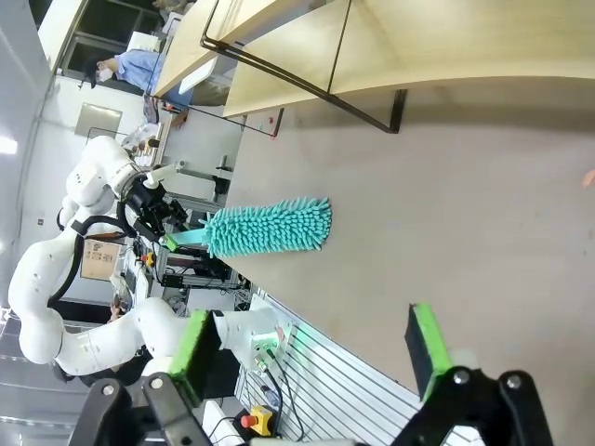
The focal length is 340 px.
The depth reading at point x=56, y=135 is 284.8 cm.
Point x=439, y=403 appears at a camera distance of 8.0 cm.
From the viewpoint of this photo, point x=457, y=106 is 46.2 cm away.
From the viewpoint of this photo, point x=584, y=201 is 30.0 cm away.
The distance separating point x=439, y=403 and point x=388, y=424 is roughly 67.6 cm.
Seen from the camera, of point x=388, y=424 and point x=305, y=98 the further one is point x=388, y=424.
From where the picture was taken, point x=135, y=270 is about 201.4 cm away.
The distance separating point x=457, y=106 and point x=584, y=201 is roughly 24.6 cm.
